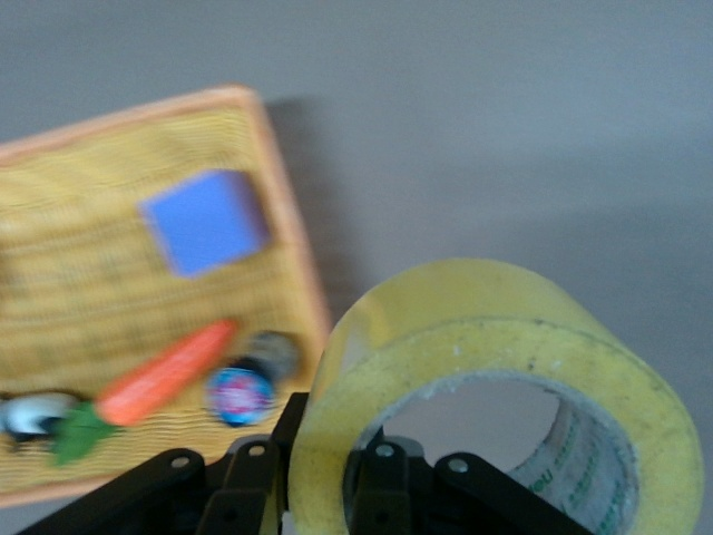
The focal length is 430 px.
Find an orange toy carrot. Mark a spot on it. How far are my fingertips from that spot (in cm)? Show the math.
Where the fingertips would meet: at (333, 435), depth: about 16.4 cm
Orange toy carrot: at (167, 373), depth: about 37.0 cm
Ahead = object depth - fingertip depth = 37.0 - 16.4 = 20.6 cm
Right of the fingertips: about -15.5 cm
Down from the fingertips: about 2.5 cm
Straight-line distance = sqrt(ahead^2 + right^2 + down^2) = sqrt(20.6^2 + (-15.5)^2 + 2.5^2) = 25.9 cm
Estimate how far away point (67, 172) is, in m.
0.34
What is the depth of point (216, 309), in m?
0.38
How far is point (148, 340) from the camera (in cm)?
39.4
